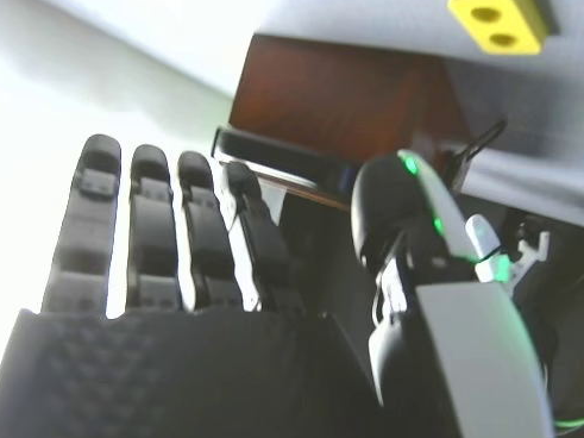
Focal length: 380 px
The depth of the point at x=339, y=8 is 20.8 cm.
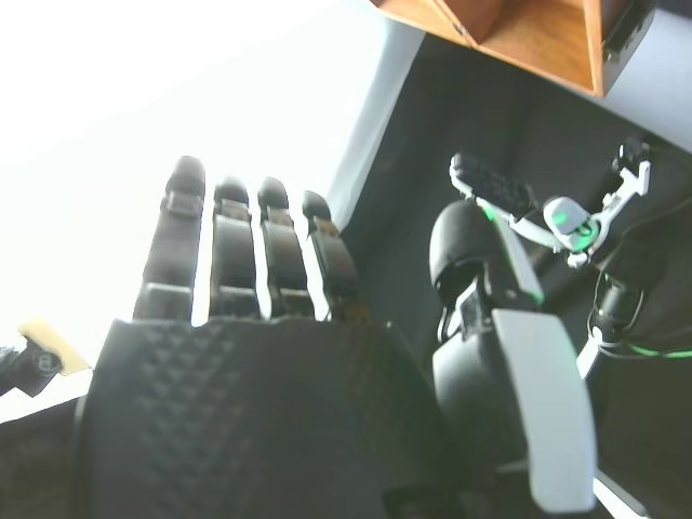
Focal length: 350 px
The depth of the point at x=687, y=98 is 35.8 cm.
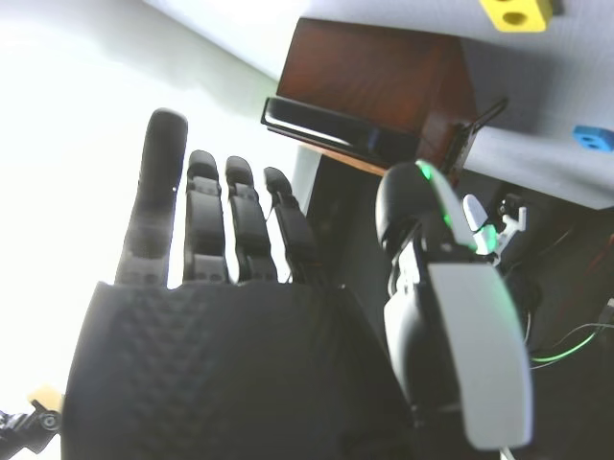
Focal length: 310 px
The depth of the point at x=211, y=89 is 47.3 cm.
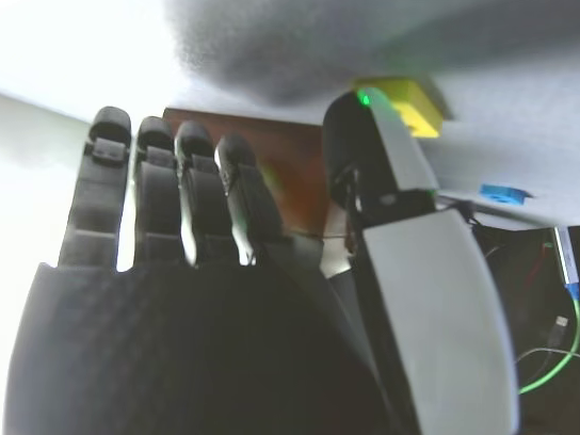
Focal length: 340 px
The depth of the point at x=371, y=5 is 8.7 cm.
